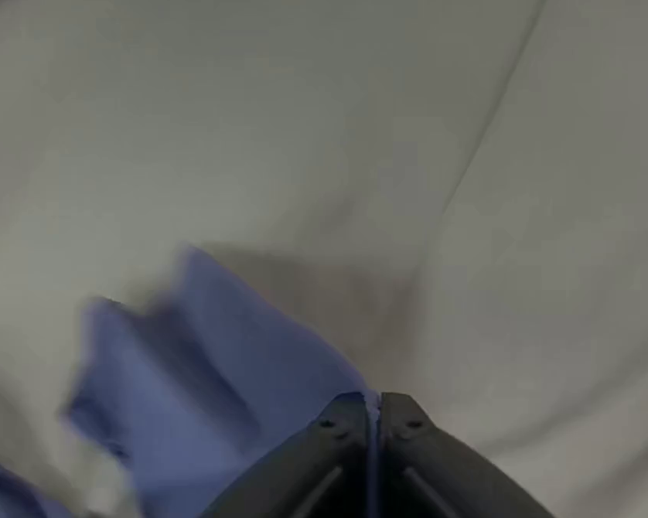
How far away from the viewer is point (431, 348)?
0.754 feet

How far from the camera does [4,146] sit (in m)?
0.37

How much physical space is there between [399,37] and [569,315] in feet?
0.90

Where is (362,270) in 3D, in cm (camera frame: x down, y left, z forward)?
(0.7, -2.2, 25.6)

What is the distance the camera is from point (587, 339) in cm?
21.5

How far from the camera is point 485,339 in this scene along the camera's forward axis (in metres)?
0.23

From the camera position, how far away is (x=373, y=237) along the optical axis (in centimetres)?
26.4

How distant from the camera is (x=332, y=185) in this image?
0.29 meters

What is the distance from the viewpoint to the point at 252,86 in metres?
0.34

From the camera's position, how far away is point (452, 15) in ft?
1.18

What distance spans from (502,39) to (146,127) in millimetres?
320

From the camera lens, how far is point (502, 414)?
0.21 m

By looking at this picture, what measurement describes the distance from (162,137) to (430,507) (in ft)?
1.09

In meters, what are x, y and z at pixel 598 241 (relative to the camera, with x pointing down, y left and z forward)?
(-0.008, -0.171, 0.239)

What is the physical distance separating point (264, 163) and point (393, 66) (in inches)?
5.38

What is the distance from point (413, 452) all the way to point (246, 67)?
35.5cm

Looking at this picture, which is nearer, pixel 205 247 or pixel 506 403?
pixel 506 403

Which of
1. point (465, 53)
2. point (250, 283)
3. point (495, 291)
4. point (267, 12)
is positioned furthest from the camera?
point (267, 12)

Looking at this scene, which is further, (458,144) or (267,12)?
(267,12)

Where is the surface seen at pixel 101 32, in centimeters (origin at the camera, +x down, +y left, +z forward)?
(-26.3, 27.5, 44.3)

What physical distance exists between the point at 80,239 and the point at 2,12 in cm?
66.3

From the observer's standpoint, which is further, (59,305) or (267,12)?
(267,12)

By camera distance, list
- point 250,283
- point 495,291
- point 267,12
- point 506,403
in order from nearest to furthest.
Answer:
point 506,403 < point 495,291 < point 250,283 < point 267,12
